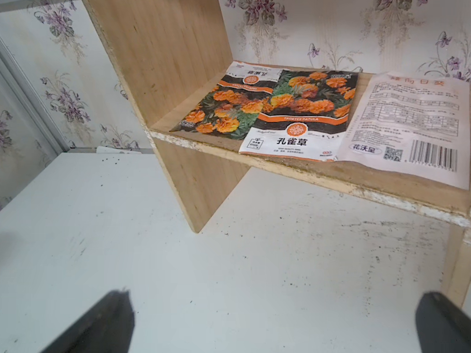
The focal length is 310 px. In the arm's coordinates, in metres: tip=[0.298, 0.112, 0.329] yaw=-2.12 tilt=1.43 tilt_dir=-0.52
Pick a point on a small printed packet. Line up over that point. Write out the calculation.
Small printed packet: pixel (299, 126)
Where the gripper would land: below the picture
Offset right in the picture ≈ 0.015 m
Offset up in the picture ≈ 0.244 m
Picture right, in the arm's axes = (cos(yaw), sin(yaw)) = (cos(-2.12), sin(-2.12)) = (-0.522, -0.853)
Picture up, in the arm's axes = (-sin(yaw), cos(yaw)) = (0.853, -0.522)
Move = offset right · picture right + offset up · picture up = 0.015 · (-0.522, -0.853) + 0.244 · (0.853, -0.522) = (0.200, -0.140) m
Target = tip + move = (0.298, 0.112) + (0.200, -0.140) = (0.498, -0.028) m
Length of the move = √(0.200² + (-0.140)²) = 0.244 m
Already lined up (within 0.02 m)? 0.244 ≥ 0.02, so no
